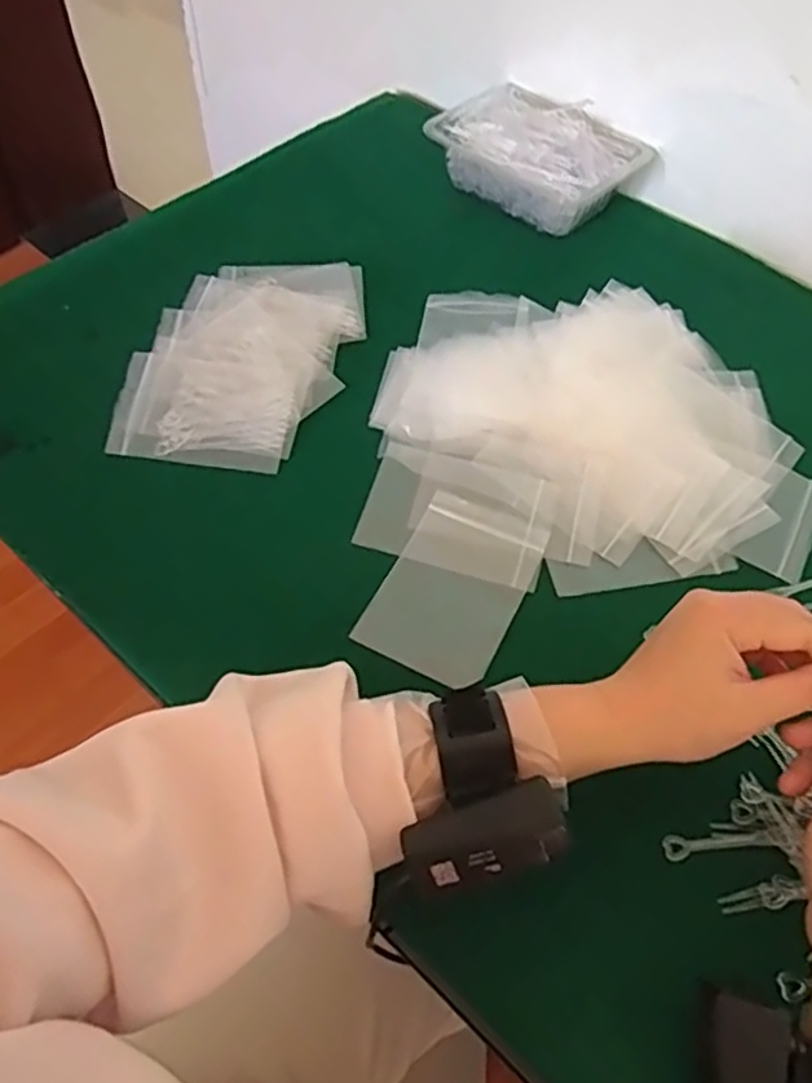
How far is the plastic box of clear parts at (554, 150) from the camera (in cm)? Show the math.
Edges: (430, 118), (602, 207)
Physical size ≈ 18.0 cm
Size in the image = √((602 - 430)² + (207 - 118)²) = 194 px
Focal length ≈ 780 px
Distance from the camera = focal length · physical size / size in the image = 780 · 18.0 / 194 = 72.4 cm
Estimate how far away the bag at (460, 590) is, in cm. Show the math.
Edges: (498, 508), (410, 669)
Physical size ≈ 11.6 cm
Size in the image = √((498 - 410)² + (669 - 508)²) = 183 px
Distance from the camera = focal length · physical size / size in the image = 780 · 11.6 / 183 = 49.4 cm
